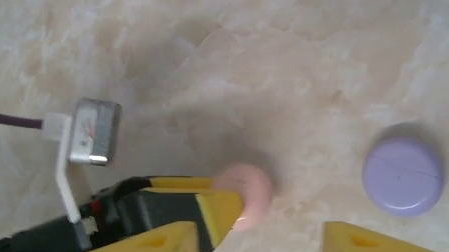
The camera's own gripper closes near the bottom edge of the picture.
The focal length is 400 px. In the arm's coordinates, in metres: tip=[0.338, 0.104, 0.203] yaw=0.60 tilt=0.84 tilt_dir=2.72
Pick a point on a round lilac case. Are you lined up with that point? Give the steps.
Round lilac case: pixel (403, 173)
Going straight down, the gripper lands at: (399, 206)
Gap right in the image ≈ 0.004 m
Gap up in the image ≈ 0.020 m
Image right, in the arm's axes = (cos(yaw), sin(yaw)) = (cos(0.60), sin(0.60)) = (0.825, 0.565)
Image up, in the arm's axes = (-sin(yaw), cos(yaw)) = (-0.565, 0.825)
Move = gap right × image right + gap up × image up = 0.004 × (0.825, 0.565) + 0.020 × (-0.565, 0.825) = (-0.008, 0.019) m
New position = tip + move = (0.338, 0.104) + (-0.008, 0.019) = (0.330, 0.123) m
Length of the move = √((-0.008)² + 0.019²) = 0.021 m
Lined up (within 0.02 m)? 0.021 ≥ 0.02, so no
